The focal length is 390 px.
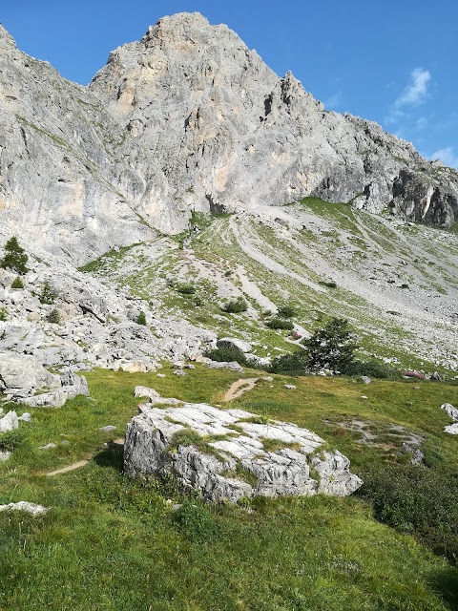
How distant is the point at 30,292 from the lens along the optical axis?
43.5 meters

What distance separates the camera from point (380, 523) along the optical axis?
13156 millimetres

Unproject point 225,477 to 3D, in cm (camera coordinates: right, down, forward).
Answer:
(-11, 556, 1256)

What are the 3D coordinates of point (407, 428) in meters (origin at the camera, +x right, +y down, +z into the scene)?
(10.97, 7.52, 23.88)

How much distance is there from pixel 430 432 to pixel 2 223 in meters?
80.9

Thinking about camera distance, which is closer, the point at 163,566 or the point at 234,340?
the point at 163,566

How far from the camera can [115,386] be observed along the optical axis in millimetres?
26453

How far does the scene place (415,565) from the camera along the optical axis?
424 inches

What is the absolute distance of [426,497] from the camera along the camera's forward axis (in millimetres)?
13977

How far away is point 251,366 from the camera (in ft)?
145

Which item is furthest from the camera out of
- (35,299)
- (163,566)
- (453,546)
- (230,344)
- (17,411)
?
(230,344)

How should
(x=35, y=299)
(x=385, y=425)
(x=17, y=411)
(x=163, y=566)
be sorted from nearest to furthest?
1. (x=163, y=566)
2. (x=17, y=411)
3. (x=385, y=425)
4. (x=35, y=299)

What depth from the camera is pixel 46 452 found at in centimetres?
1579

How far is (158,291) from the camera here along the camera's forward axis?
78.3 meters

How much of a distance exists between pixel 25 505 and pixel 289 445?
923cm

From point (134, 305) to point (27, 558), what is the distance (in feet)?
171

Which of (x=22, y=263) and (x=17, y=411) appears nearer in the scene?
(x=17, y=411)

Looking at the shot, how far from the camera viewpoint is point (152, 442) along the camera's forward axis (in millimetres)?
13750

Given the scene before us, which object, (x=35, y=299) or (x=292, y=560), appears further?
(x=35, y=299)

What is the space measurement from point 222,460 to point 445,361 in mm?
54034

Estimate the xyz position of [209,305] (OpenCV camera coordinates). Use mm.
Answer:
(-3672, 90, 73062)

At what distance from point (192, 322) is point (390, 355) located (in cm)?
3063

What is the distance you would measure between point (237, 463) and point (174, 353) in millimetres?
30281
